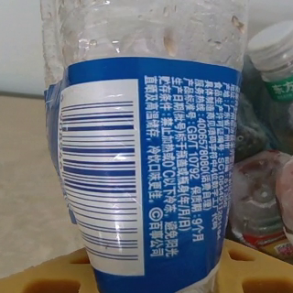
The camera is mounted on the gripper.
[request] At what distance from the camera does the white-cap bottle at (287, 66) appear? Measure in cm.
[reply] About 25.7 cm
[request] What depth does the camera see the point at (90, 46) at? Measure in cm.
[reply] About 6.3 cm
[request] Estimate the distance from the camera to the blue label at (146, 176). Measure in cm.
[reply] About 6.1 cm
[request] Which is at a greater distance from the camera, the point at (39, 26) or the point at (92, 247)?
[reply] The point at (39, 26)
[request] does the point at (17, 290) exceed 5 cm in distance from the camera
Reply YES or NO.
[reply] YES
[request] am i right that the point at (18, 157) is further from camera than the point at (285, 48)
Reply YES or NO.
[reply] YES
